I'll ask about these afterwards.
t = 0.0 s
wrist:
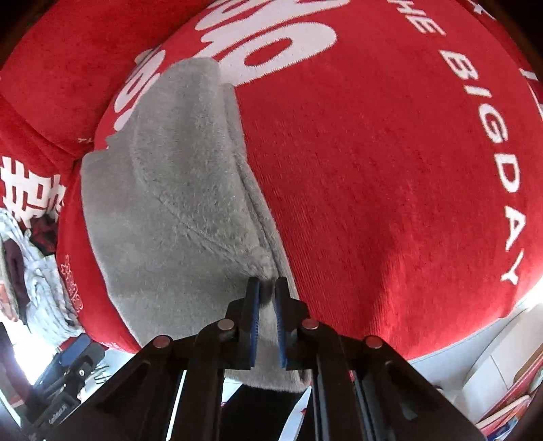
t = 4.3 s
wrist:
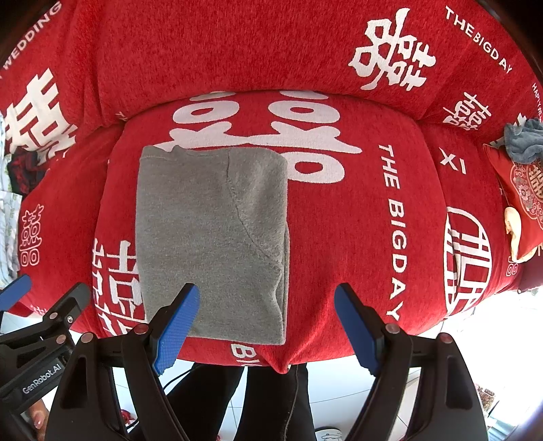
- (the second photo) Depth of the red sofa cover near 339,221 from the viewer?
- 0.315 metres
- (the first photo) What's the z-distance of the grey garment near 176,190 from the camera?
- 0.120 metres
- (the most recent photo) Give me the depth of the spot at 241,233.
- 0.263 metres
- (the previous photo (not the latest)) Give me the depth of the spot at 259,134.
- 0.144 metres
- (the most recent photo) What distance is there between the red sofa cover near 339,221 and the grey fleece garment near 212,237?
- 0.192 metres
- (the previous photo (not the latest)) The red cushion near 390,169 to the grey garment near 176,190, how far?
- 0.135 metres
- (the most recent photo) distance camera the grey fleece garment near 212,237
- 0.262 metres
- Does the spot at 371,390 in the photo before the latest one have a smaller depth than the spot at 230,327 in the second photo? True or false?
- true
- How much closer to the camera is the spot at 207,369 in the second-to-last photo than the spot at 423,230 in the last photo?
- 0.268 metres
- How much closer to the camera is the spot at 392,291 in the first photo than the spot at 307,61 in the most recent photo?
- 0.147 metres
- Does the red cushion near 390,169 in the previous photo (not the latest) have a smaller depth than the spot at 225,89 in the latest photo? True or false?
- true
